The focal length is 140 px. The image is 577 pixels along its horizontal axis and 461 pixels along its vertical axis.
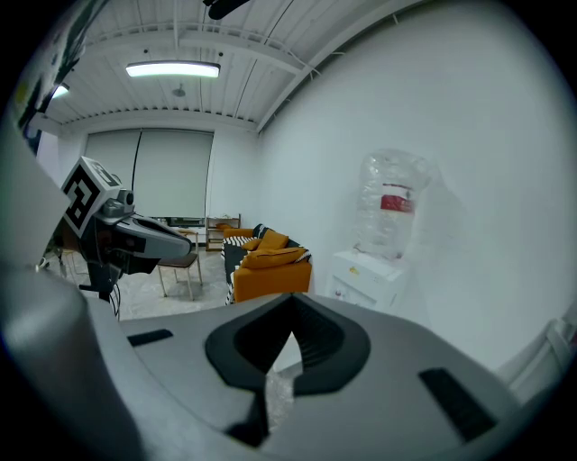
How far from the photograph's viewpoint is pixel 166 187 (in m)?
2.252

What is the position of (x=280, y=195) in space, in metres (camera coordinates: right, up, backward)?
(-0.151, 0.430, -1.850)

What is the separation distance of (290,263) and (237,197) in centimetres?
224.3

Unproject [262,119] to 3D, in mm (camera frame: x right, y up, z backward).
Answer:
(-590, 2195, -2327)

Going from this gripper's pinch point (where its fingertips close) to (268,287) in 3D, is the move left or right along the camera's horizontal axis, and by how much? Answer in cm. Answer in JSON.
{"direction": "left", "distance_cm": 18.6}

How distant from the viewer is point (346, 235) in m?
0.925

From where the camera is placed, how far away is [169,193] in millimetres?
2308

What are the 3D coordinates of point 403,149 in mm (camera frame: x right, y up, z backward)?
(606, 424, -558)

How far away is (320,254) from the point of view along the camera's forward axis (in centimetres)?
115.7

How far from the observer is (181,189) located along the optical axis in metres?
2.420

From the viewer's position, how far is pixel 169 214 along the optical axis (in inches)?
93.34

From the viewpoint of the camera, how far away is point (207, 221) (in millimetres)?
2587

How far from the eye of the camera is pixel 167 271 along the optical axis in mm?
1506

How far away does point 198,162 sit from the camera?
2.505 m

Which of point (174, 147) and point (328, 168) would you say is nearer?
point (328, 168)

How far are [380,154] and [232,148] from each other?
10.271 feet

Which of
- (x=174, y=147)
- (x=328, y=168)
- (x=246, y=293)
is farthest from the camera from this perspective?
(x=174, y=147)

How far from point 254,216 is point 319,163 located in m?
2.137

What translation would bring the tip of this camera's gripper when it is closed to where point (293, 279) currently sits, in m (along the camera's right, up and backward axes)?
(0.022, -0.418, -1.066)

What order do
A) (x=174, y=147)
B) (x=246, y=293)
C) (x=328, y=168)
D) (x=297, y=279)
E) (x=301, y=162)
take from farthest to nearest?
(x=174, y=147), (x=301, y=162), (x=297, y=279), (x=328, y=168), (x=246, y=293)

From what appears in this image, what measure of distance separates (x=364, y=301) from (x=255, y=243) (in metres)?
1.606

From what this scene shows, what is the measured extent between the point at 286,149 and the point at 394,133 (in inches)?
57.23

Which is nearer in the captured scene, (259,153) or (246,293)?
(246,293)

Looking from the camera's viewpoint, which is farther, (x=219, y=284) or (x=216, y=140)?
(x=216, y=140)

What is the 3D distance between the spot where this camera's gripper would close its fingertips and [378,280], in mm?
481

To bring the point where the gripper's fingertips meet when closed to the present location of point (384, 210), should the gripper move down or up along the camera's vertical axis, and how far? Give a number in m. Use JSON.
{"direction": "up", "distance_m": 0.118}

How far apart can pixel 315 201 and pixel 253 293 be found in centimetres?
95.5
